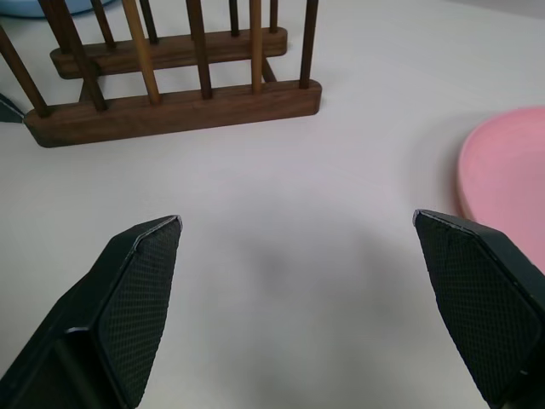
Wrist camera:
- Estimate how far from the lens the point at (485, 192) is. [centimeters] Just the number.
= 21.6
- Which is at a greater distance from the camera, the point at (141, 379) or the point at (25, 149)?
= point at (25, 149)
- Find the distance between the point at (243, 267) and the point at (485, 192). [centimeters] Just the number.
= 16.3
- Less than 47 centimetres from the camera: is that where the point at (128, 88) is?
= Yes
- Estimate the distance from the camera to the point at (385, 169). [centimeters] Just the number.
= 23.3
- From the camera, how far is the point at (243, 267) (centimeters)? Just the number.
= 18.1
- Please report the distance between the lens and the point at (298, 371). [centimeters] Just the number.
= 14.7
